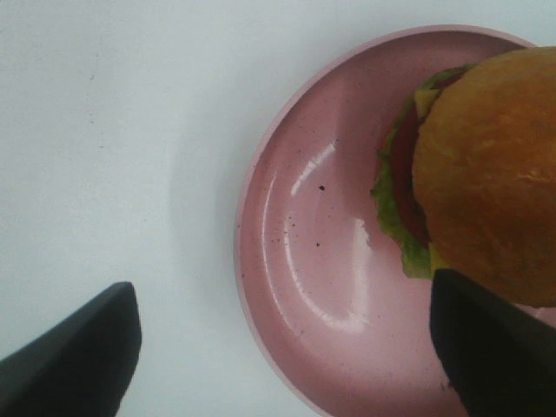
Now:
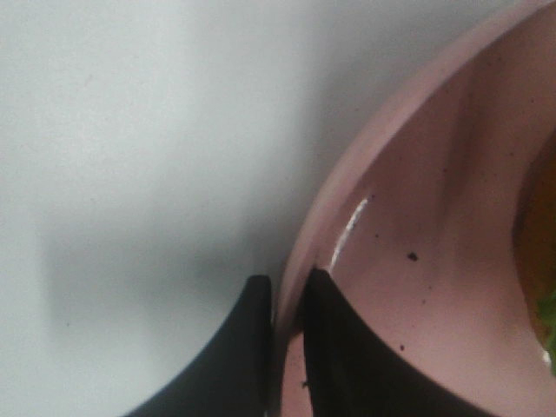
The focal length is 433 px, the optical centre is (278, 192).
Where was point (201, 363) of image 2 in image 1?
on the gripper
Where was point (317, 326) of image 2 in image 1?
on the gripper
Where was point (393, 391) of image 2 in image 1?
on the gripper
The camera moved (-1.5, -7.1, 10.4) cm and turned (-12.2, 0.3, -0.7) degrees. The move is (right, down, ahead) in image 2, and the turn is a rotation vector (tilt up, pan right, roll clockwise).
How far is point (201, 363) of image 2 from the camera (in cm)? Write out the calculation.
Same point in image 1: it moves with the camera, so can't triangulate
Estimated depth ≈ 7.7 cm
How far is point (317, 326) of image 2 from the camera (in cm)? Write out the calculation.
Same point in image 1: it moves with the camera, so can't triangulate
Estimated depth ≈ 9.3 cm
